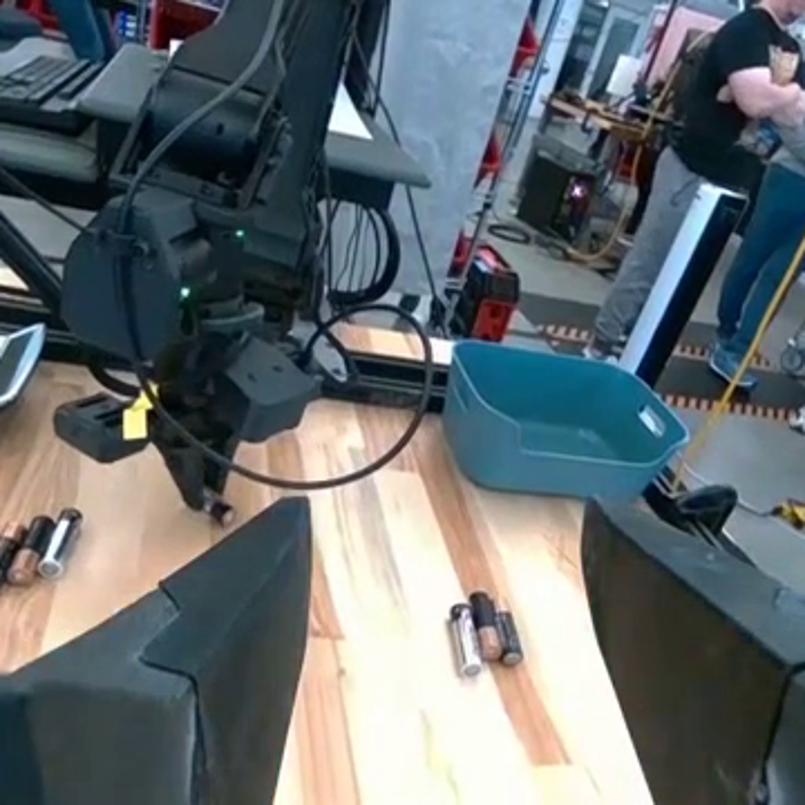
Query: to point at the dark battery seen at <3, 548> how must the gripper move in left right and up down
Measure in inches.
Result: 9.0 in to the left and 6.6 in down
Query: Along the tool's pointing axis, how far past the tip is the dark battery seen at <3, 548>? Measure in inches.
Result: Approximately 10.5 in
